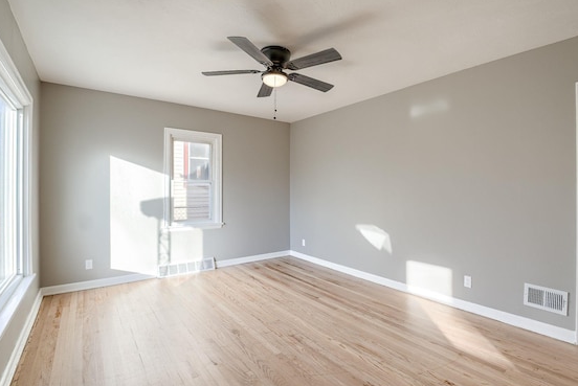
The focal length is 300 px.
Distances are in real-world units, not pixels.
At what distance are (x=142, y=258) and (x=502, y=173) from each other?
4714 mm

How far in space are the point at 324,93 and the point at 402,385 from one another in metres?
3.47

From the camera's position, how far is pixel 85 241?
4.06 metres

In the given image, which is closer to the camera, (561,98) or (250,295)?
(561,98)

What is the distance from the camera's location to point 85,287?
4064mm

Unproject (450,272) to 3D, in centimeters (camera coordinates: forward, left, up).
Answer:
(340, -187, -92)

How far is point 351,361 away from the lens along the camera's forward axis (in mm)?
2287

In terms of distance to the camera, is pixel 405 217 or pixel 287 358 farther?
pixel 405 217

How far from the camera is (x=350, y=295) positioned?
149 inches

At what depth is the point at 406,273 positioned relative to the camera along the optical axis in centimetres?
387

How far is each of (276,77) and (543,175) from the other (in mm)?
2640

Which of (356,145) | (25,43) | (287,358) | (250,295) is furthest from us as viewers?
(356,145)

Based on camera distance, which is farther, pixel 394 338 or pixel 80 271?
pixel 80 271

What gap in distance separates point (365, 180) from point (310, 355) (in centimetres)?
276

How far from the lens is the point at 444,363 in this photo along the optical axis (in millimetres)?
2246

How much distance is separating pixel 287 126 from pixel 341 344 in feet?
14.5

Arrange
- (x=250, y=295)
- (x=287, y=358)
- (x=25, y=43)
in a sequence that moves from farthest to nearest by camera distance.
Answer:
(x=250, y=295) → (x=25, y=43) → (x=287, y=358)

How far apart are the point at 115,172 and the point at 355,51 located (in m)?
3.53

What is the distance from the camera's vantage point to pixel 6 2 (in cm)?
223

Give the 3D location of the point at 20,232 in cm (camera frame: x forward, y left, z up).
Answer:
(300, 263, -39)

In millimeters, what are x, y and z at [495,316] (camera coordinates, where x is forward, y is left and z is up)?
(3013, -2137, -1278)

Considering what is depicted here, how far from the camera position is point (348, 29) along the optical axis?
2.56 metres

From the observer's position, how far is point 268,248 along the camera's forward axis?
5762mm
